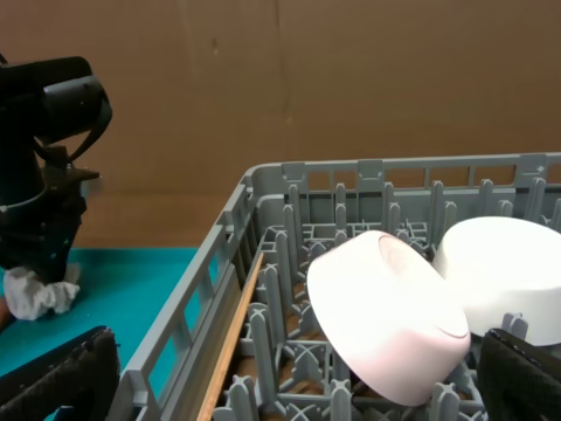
> If I'm looking through this camera, how far away is the wooden chopstick at (x=234, y=328)?
A. 123.9 centimetres B. 32.6 centimetres C. 63.6 centimetres D. 16.7 centimetres
B
> Could you estimate how far the spot at pixel (x=53, y=154) is from the camera?
A. 17.6 centimetres B. 180.0 centimetres C. 82.9 centimetres D. 38.2 centimetres
D
> camera to the spot at pixel (x=163, y=370) distance pls
A. 26.1 centimetres B. 69.5 centimetres C. 42.6 centimetres
A
> Quick one: the white bowl at (x=512, y=275) or the pink bowl at (x=387, y=310), which is farther out from the camera?
A. the white bowl B. the pink bowl
A
> What is the range offset of the spot at pixel (x=257, y=181) behind the spot at pixel (x=300, y=388)?
A. 2.6 centimetres B. 18.2 centimetres C. 5.0 centimetres D. 9.5 centimetres
B
